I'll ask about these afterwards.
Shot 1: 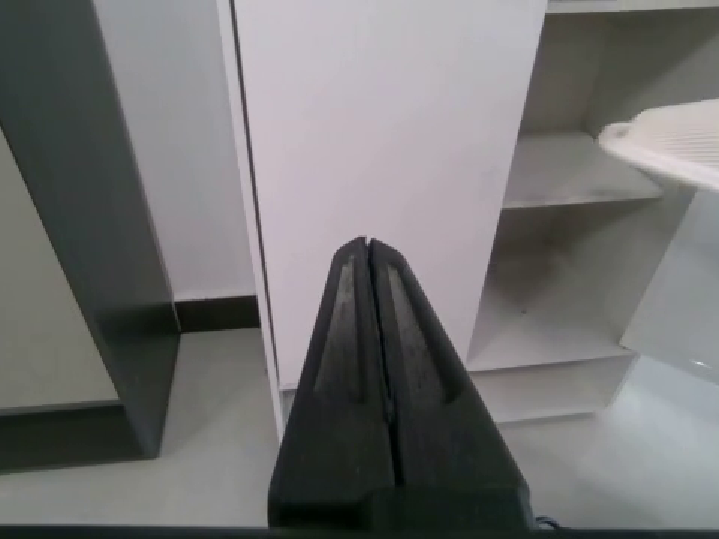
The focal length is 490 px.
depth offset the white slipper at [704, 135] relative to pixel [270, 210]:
-8.5 cm
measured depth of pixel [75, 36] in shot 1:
48.5 cm
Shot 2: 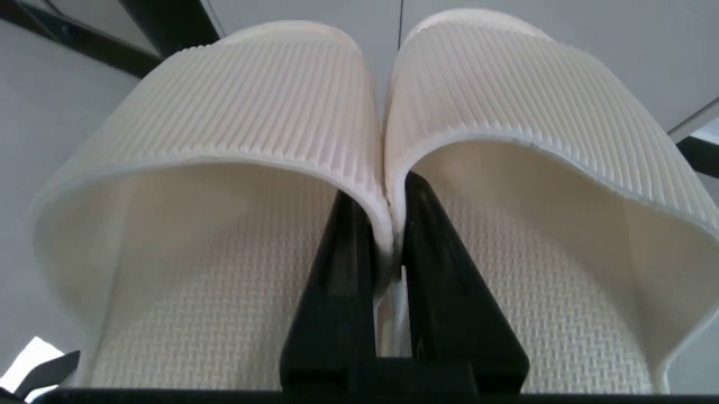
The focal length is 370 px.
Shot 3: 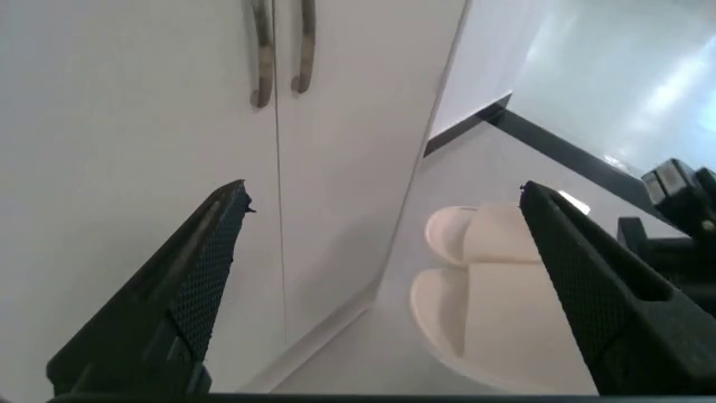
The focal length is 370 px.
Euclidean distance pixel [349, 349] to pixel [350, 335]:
3.0 cm
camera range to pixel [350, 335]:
72.6 cm
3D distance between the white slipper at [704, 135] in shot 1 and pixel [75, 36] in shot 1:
56.7 cm
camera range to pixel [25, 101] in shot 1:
38.2 cm
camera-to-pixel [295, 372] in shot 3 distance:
65.6 cm
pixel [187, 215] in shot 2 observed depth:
14.4 cm
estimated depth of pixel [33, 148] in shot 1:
38.9 cm
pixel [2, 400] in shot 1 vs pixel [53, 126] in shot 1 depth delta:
9.8 cm
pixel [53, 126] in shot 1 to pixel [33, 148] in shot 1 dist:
4.6 cm
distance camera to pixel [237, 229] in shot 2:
14.4 cm
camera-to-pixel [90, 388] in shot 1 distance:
53.3 cm
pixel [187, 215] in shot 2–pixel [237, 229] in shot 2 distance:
2.0 cm
